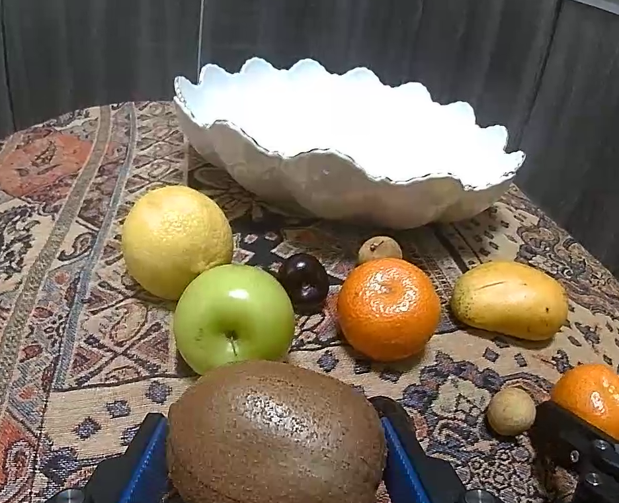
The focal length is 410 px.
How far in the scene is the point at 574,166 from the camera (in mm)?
451

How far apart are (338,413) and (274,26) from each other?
0.797m

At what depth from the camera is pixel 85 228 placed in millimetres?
231

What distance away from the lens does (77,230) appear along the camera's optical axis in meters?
0.227

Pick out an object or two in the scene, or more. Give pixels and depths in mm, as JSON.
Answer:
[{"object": "kiwi", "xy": [274, 455], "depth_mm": 81}, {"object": "white scalloped bowl", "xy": [348, 178], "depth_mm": 213}]

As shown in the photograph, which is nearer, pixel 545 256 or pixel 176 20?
pixel 545 256

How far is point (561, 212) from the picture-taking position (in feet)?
1.575

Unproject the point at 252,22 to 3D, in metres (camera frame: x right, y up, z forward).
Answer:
(-0.099, 0.453, 0.701)

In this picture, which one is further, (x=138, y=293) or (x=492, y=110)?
(x=492, y=110)

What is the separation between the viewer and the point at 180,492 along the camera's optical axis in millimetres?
87

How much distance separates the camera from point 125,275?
0.202 metres

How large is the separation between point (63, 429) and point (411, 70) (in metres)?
0.894

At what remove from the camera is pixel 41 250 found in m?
0.206

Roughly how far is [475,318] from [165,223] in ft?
0.535

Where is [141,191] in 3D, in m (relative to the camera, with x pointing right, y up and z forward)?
(-0.120, 0.046, 0.275)

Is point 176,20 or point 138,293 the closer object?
point 138,293

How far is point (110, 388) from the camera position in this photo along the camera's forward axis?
14.4 cm

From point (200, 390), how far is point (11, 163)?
33.9 cm
